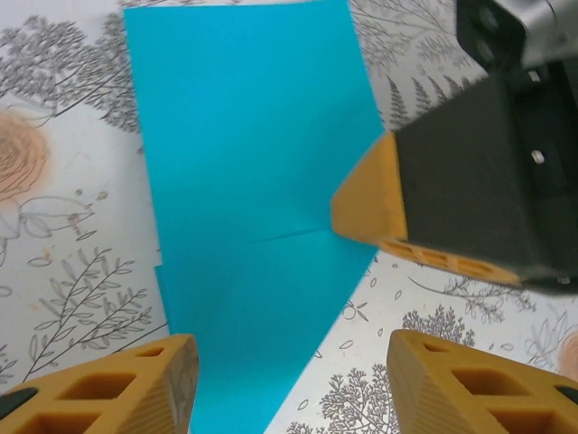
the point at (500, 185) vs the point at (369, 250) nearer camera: The point at (500, 185)
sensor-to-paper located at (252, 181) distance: 15 centimeters
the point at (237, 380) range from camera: 14 centimeters
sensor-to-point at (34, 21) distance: 16 centimeters
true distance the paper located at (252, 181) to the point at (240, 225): 2 centimeters
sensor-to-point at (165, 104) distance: 15 centimeters
